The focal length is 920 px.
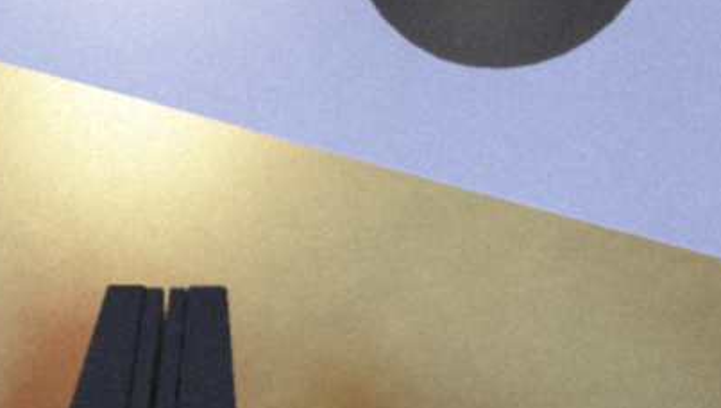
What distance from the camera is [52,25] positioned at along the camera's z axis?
24.0 centimetres

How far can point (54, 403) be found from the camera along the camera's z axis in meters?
1.240

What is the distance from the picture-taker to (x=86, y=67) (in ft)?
0.816

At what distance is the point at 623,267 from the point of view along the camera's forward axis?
3.969 feet

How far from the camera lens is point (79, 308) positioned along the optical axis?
1.150 metres
